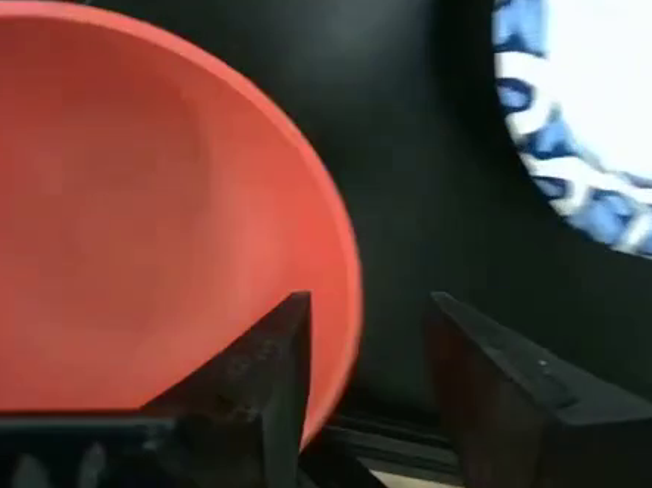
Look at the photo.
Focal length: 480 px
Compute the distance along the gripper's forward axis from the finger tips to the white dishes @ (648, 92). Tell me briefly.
110 mm along the approach axis.
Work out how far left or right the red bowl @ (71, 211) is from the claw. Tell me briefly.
Approximately 108 mm left.
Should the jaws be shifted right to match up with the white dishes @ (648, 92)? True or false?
True
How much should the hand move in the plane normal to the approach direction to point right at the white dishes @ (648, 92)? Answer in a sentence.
It's 125 mm right and 42 mm up in the gripper's frame.
